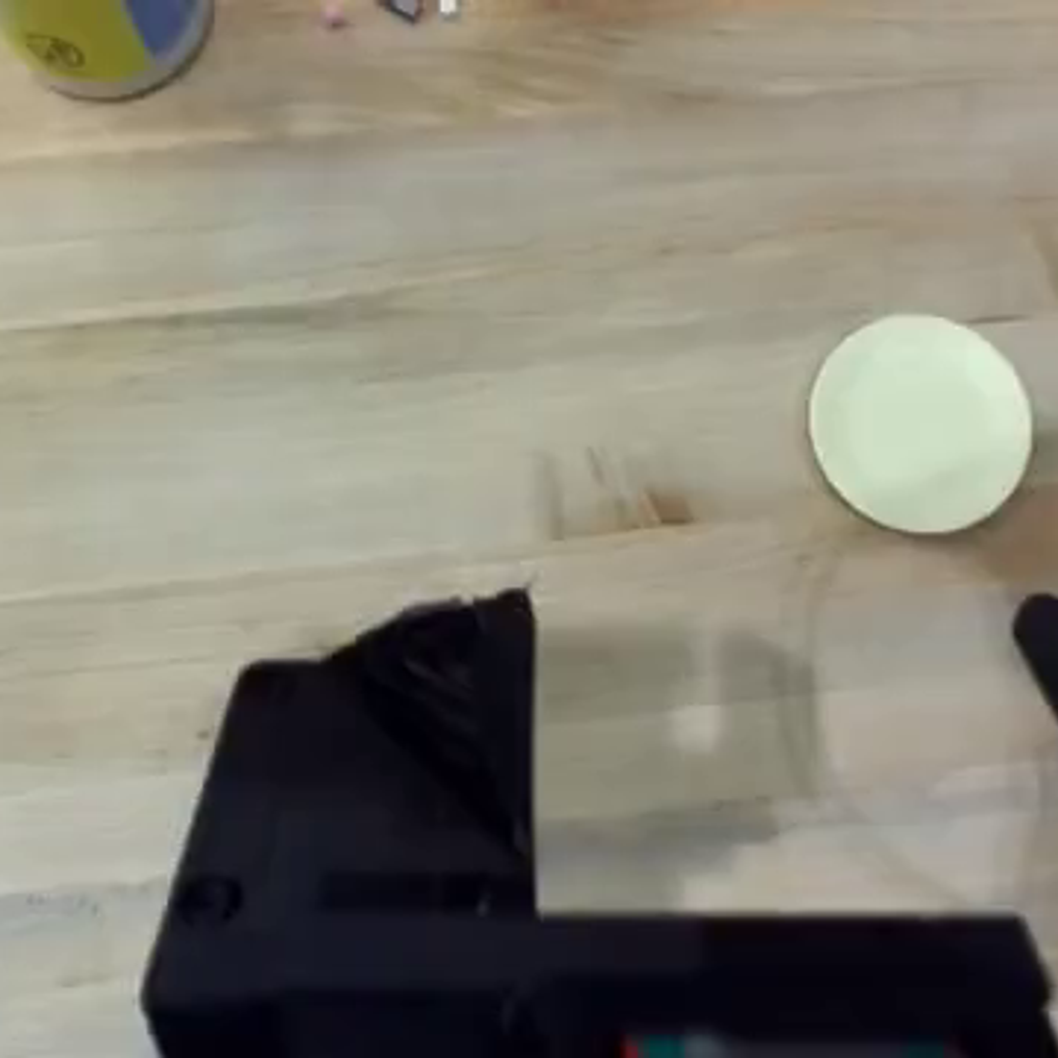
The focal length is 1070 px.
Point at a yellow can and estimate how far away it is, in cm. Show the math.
Location: (95, 45)
Opposite edges: (16, 51), (201, 51)
Apparent span = 201 − 16 = 185 px
Real span ≈ 8.9 cm
Distance = focal length × real span ÷ apparent span = 1070 × 8.9 ÷ 185 = 51.5 cm
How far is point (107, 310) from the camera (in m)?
0.55
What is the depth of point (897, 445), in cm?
55.2
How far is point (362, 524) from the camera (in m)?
0.54
